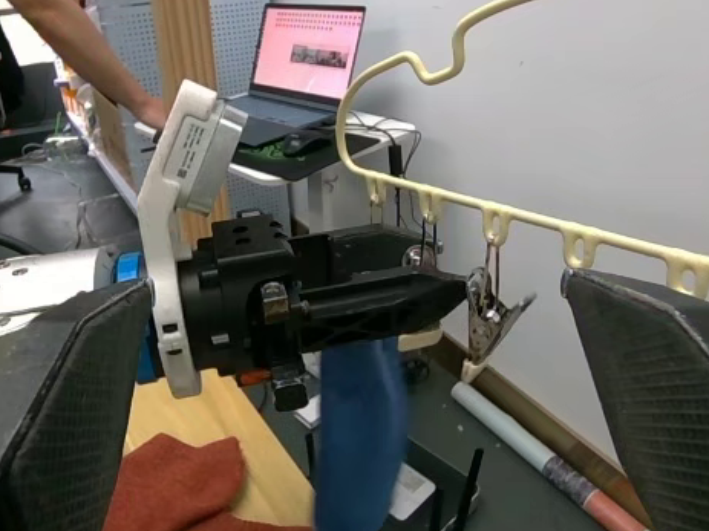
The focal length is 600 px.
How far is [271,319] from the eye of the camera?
0.209m

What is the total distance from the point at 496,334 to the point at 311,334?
2.86 inches

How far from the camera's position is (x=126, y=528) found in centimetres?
37.5

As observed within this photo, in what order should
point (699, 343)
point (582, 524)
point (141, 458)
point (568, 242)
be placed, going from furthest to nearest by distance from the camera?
1. point (582, 524)
2. point (141, 458)
3. point (568, 242)
4. point (699, 343)

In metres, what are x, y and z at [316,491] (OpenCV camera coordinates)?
(-0.019, 0.112, 0.302)

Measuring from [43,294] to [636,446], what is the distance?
188 mm

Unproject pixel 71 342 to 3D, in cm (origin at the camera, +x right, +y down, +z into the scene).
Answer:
(-3.6, 1.0, 7.3)

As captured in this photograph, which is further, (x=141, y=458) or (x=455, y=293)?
(x=141, y=458)

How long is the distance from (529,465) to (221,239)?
1.210m

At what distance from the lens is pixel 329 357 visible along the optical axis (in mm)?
265

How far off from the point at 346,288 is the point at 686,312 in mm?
151

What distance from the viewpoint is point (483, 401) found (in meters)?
1.424

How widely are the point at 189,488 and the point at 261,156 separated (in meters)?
0.828

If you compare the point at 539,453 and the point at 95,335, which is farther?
the point at 539,453

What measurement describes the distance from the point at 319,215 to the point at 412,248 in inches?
40.26

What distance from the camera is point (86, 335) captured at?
7.6 centimetres

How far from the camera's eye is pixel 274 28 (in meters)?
1.495

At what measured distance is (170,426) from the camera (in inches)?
18.46

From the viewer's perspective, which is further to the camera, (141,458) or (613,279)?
(141,458)

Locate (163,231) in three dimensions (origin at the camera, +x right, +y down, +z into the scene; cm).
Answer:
(-6.6, -1.2, 20.4)

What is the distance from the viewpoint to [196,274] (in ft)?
0.696

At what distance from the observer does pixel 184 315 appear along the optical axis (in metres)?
0.208

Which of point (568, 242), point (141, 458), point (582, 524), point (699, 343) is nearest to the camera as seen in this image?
point (699, 343)
